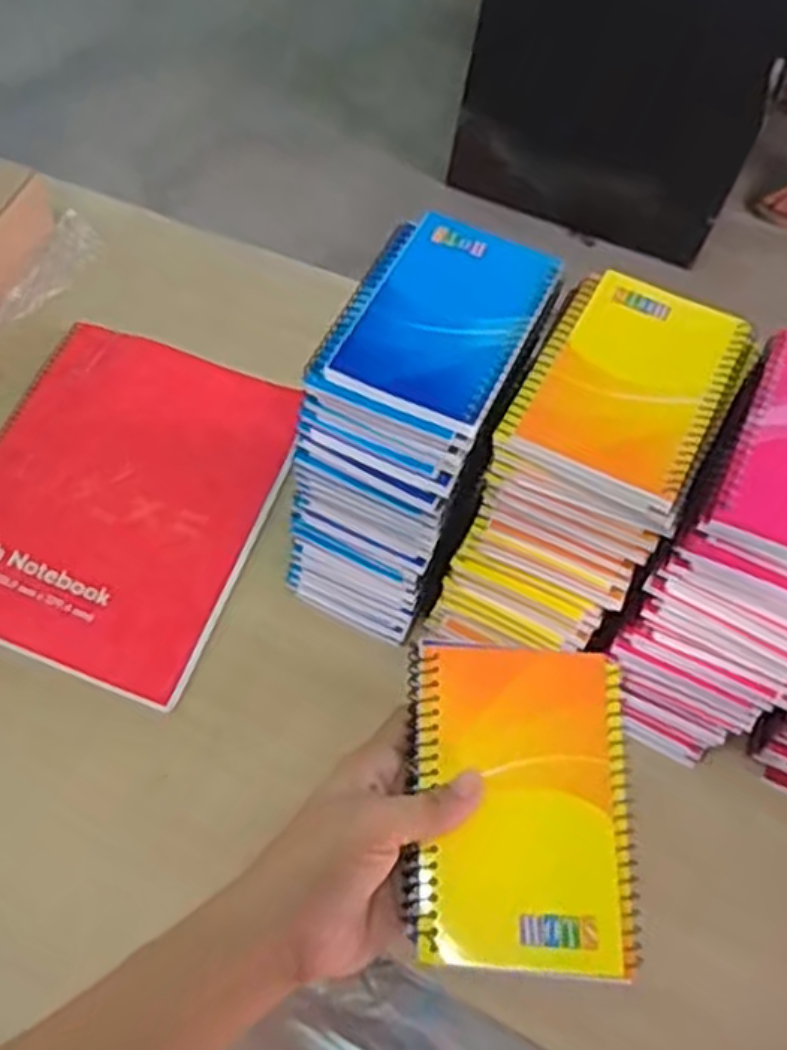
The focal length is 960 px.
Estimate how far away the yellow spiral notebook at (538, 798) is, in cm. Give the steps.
Edges: (520, 648), (520, 972)
Real size ≈ 13.8 cm
Size in pixels = 972 - 648 = 324 px
Distance from the camera = focal length × real size / size in pixels = 960 × 13.8 / 324 = 40.9 cm
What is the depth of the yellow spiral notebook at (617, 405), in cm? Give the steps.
Edges: (674, 294), (587, 469)
Real size ≈ 9.8 cm
Size in pixels = √((674 - 587)² + (469 - 294)²) = 195 px
Distance from the camera = focal length × real size / size in pixels = 960 × 9.8 / 195 = 48.2 cm
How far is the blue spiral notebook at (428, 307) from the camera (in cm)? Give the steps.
Edges: (484, 230), (387, 405)
Real size ≈ 10.5 cm
Size in pixels = √((484 - 387)² + (405 - 230)²) = 200 px
Distance from the camera = focal length × real size / size in pixels = 960 × 10.5 / 200 = 50.4 cm
